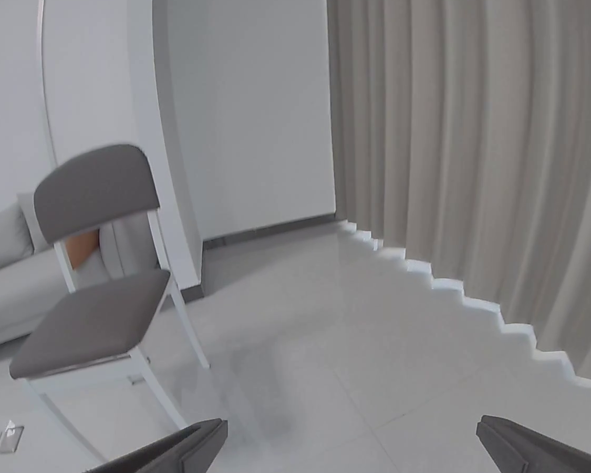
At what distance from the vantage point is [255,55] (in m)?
1.878

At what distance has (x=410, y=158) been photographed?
4.194ft

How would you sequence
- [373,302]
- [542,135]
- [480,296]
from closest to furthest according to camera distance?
[542,135]
[480,296]
[373,302]

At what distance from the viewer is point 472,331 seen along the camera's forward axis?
90.7 centimetres

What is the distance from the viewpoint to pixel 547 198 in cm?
65.2

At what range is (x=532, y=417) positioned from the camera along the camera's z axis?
490 mm

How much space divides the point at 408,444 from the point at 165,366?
949mm

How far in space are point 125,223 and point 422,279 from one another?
1.554 meters

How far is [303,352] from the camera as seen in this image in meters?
0.965

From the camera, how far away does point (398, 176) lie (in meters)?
1.441

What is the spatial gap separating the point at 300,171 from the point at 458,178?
4.469 feet

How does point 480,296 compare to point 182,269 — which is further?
point 182,269

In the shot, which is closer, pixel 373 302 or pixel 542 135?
pixel 542 135

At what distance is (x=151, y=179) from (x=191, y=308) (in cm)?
83.3

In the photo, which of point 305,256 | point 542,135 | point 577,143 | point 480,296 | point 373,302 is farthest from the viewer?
point 305,256

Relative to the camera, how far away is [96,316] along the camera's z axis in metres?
0.555

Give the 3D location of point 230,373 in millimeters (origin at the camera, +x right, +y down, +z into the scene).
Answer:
(-251, 487, 914)

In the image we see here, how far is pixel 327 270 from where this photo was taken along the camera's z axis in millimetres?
1604

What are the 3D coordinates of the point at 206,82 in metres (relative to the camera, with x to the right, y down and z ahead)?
(-0.650, -1.087, 1.840)

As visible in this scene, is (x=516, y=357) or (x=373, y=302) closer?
(x=516, y=357)

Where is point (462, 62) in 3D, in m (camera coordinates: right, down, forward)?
(0.630, -0.742, 0.900)

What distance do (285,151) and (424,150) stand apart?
116.6 centimetres

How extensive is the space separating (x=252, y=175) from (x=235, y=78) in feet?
2.369
